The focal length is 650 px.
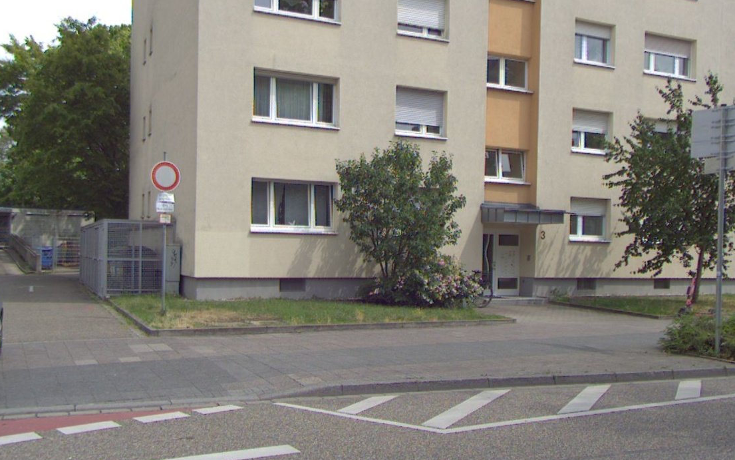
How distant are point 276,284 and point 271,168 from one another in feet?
9.81

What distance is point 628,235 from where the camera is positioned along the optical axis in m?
23.2

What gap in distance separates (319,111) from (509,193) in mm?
6784

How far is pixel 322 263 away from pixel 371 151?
340 cm

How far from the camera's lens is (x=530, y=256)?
2129cm

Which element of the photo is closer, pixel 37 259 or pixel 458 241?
pixel 458 241

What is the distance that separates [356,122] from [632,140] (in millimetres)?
7614

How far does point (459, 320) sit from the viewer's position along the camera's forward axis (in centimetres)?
1377

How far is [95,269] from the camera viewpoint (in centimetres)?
1845

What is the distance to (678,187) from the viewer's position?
1825 cm

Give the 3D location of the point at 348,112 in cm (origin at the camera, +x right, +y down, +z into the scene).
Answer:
(-56, -311, 1822)

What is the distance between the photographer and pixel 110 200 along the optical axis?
2826 cm

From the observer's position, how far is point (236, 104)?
54.9 feet

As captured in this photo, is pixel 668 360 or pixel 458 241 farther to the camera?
pixel 458 241

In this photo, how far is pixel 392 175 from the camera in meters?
16.4

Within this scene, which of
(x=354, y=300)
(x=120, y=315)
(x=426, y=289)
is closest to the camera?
(x=120, y=315)

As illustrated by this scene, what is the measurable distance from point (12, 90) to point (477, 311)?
892 inches

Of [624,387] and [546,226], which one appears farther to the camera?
[546,226]

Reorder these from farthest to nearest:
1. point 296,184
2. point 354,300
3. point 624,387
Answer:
point 296,184, point 354,300, point 624,387

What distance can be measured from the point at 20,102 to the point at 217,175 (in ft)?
43.0

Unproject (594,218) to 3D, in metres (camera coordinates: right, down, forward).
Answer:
(7.58, -0.36, 23.12)

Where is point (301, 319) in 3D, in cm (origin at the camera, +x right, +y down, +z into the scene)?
(-126, 162, 1225)

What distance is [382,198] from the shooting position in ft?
53.1
